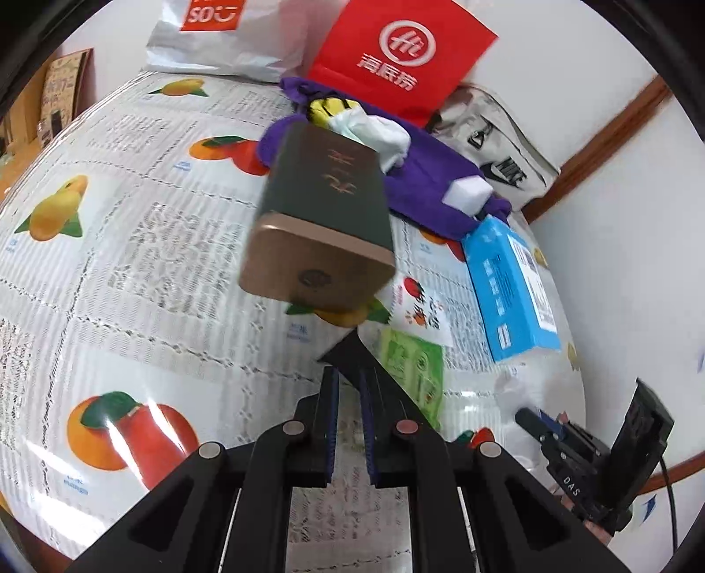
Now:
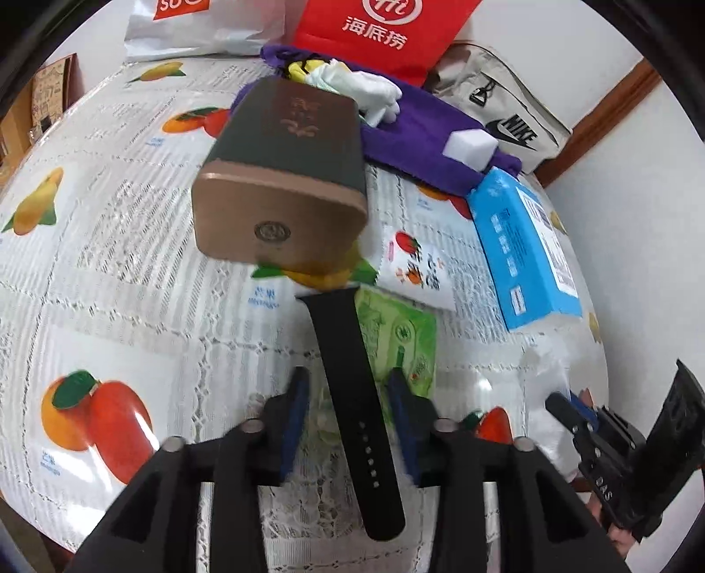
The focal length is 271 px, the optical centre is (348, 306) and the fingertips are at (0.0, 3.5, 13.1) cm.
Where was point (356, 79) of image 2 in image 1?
[376, 128]
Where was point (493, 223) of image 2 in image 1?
[485, 267]
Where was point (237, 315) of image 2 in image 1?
[275, 348]
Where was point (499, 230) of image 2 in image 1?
[490, 273]
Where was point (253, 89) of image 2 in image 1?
[289, 133]
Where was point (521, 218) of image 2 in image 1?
[510, 264]
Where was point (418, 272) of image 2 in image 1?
[422, 314]
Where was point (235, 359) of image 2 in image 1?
[274, 387]
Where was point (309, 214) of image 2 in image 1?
[350, 267]
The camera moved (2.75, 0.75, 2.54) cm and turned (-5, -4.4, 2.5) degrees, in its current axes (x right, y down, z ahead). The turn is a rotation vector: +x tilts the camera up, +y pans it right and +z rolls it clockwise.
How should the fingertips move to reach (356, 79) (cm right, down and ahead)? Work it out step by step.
In image 1: (376, 128)
Lens distortion: significant, but it mostly cancels in the depth
With the camera's turn undone = (376, 128) rotated by (5, 4.4, -2.5) degrees = (391, 88)
Parallax in x = 391 − 356 = 35 px
Pixels from centre = 391 − 348 = 43 px
Depth = (focal length × move right − pixels from centre × move ahead) / parallax = (271 × 2.75 − 43 × 2.54) / 35 = (745.25 − 109.22) / 35 = 636.03 / 35 = 18.2 cm
Right of the camera ≈ 0.8 cm
Down from the camera ≈ -20.6 cm
Offset = (right, down, depth) − fingertips = (0.8, -20.6, 18.2) − (0.0, 3.5, 13.1) = (0.8, -24.1, 5.1) cm
Would closing now pinch that exact spot? no
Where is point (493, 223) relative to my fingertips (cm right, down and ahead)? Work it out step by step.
In image 1: (485, 267)
Lens distortion: too large to triangulate
Estimated depth ≈ 22.8 cm
Right of the camera ≈ 14.2 cm
Down from the camera ≈ -8.1 cm
Offset = (right, down, depth) − fingertips = (14.2, -8.1, 22.8) − (0.0, 3.5, 13.1) = (14.2, -11.6, 9.7) cm
Would closing now pinch that exact spot? no
